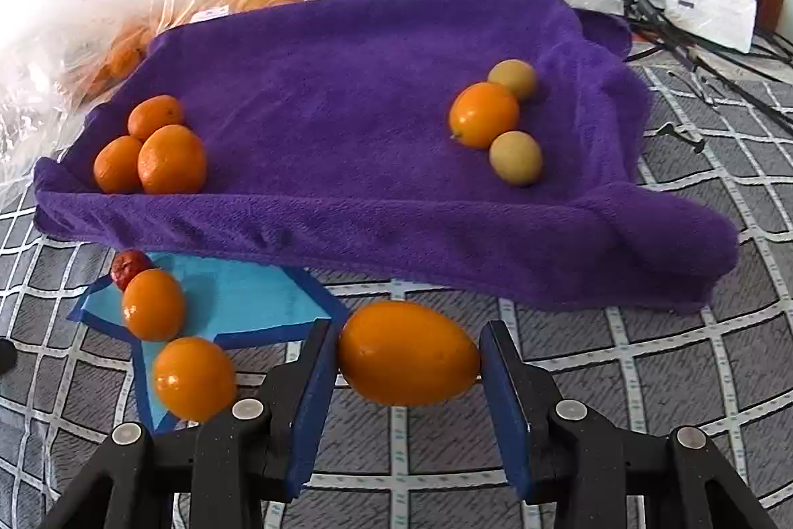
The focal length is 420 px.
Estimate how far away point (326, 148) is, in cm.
21.9
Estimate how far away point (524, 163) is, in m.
0.175
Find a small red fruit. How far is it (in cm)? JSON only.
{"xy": [130, 267], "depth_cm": 16.9}
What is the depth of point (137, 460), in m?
0.056
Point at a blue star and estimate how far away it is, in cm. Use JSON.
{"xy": [240, 290], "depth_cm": 17.6}
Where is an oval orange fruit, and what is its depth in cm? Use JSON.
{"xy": [408, 353], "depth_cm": 10.7}
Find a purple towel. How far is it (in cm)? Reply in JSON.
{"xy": [348, 132], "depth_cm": 22.5}
